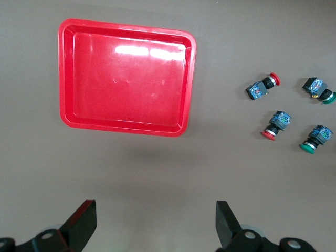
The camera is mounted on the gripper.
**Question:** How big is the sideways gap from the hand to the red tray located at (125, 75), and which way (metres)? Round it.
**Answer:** left: 0.10 metres

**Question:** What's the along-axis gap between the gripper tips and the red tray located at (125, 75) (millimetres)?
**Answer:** 381 millimetres

